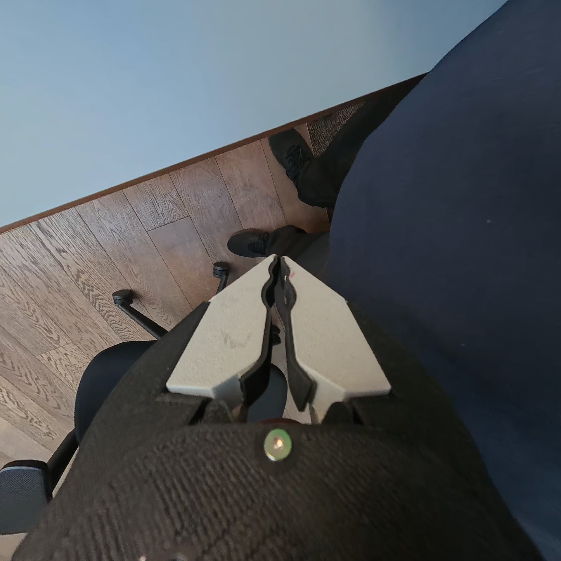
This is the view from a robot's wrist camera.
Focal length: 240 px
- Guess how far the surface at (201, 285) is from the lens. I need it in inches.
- about 38.6 in
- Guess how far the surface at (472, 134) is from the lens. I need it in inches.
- about 4.5 in
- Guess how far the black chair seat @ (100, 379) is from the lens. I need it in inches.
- about 21.3 in
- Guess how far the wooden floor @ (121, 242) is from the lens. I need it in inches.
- about 33.8 in
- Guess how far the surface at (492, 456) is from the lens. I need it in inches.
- about 4.3 in
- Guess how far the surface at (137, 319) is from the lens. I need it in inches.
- about 33.7 in
